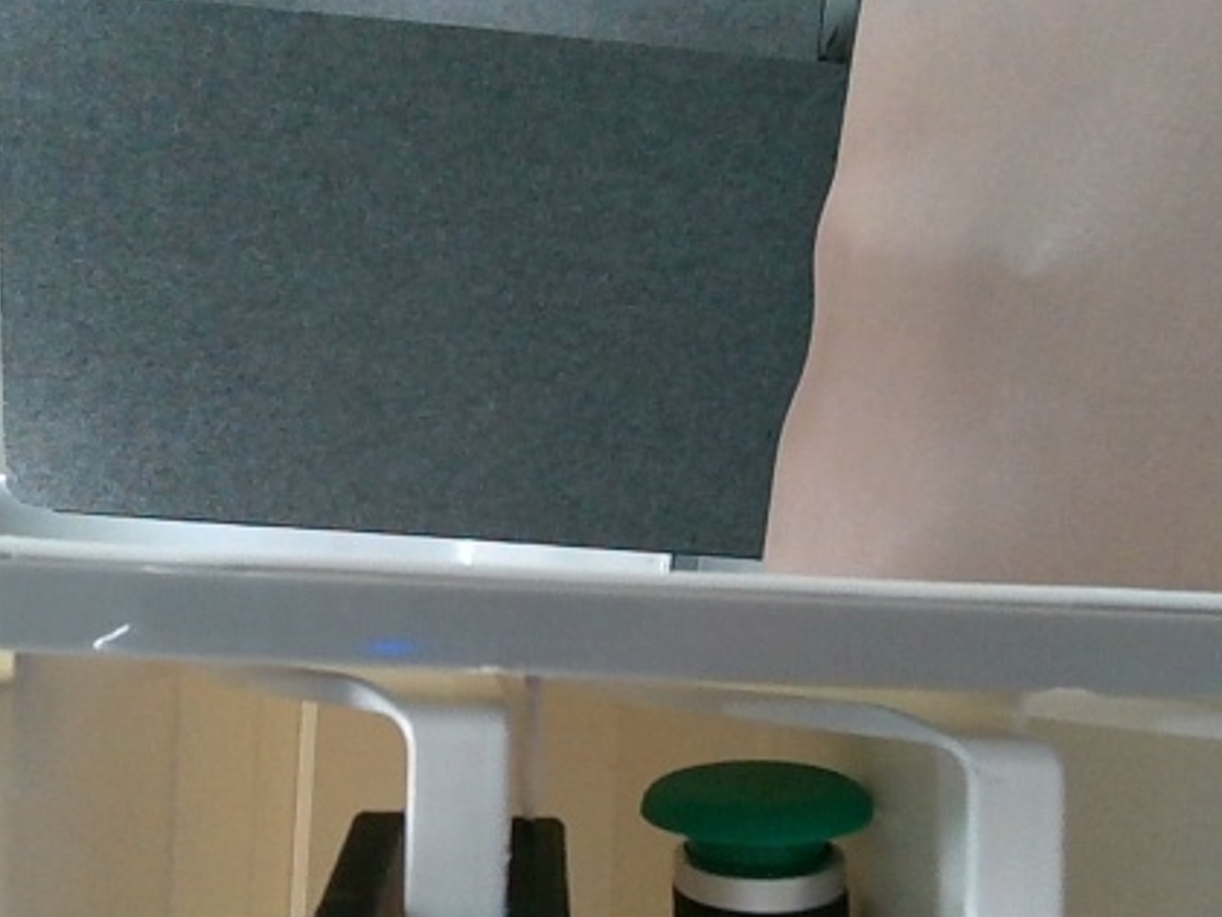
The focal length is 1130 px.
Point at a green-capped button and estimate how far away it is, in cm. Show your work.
Pixel: (749, 816)
Opposite edges: (647, 819), (868, 819)
Span in the image = 868 - 647 = 221 px
True span ~ 3.5 cm
Distance from the camera = focal length * true span / span in the image = 1130 * 3.5 / 221 = 17.9 cm
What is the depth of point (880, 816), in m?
0.177
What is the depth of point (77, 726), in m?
0.167
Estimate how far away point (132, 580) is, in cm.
12.7
